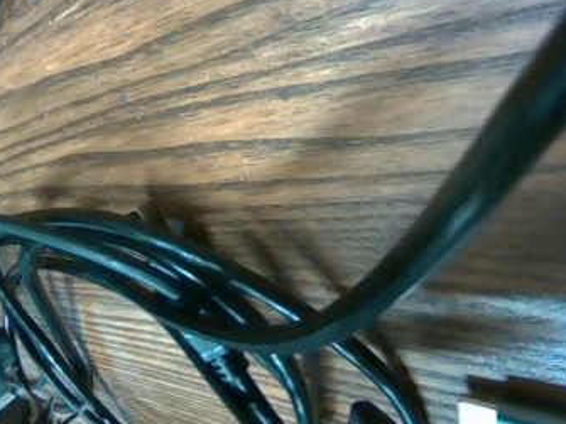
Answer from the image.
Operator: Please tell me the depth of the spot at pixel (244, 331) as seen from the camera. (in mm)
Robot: 117 mm.
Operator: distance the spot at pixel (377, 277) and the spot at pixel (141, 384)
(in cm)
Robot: 12.3 cm.
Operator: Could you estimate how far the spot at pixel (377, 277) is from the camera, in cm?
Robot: 10.5 cm.
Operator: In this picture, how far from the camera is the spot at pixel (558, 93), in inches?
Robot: 3.1 in.
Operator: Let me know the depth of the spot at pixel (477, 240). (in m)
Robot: 0.096 m.
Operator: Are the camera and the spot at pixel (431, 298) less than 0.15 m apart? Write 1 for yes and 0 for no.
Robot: 1
